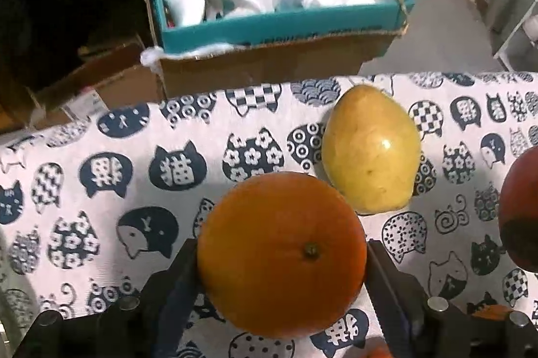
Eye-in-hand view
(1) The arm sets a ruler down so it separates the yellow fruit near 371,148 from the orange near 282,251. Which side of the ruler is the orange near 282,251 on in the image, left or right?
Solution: left
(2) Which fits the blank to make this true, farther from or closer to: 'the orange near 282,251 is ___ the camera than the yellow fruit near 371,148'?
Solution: closer to
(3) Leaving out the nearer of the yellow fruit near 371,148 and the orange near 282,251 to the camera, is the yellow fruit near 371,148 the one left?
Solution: yes
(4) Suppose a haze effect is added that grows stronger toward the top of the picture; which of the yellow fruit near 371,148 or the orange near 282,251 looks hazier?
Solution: the yellow fruit
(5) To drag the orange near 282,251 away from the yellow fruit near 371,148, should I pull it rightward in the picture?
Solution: no
